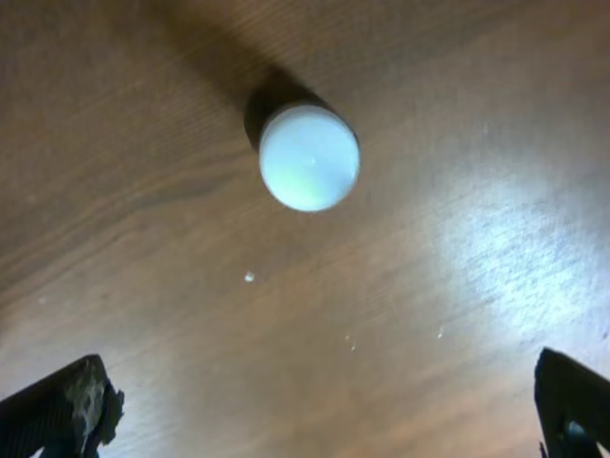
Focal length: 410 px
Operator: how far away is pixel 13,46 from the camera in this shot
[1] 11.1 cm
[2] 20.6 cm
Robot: [2] 20.6 cm
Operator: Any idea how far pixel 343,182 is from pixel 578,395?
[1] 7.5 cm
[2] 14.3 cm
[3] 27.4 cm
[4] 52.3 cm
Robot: [1] 7.5 cm
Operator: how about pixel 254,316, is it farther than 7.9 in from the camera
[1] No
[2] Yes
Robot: [2] Yes
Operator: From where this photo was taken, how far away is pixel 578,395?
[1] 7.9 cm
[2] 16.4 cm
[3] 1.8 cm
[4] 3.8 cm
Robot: [1] 7.9 cm
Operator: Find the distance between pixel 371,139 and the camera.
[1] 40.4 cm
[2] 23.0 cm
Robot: [2] 23.0 cm
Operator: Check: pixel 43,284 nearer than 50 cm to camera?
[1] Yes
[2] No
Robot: [1] Yes
